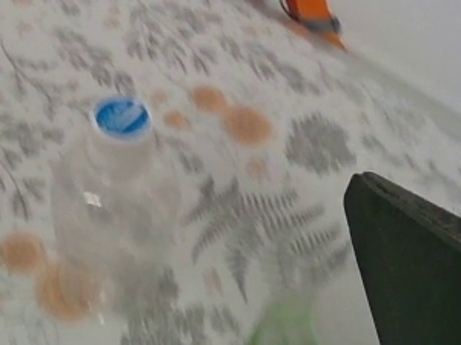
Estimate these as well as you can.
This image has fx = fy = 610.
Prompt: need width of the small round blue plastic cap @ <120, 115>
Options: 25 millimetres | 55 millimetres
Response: 25 millimetres

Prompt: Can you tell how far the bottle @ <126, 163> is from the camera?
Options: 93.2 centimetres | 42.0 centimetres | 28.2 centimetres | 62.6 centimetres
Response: 28.2 centimetres

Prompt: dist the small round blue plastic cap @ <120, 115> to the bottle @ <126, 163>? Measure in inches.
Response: 0.9 inches.

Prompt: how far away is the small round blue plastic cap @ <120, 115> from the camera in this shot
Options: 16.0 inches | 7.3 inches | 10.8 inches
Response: 10.8 inches

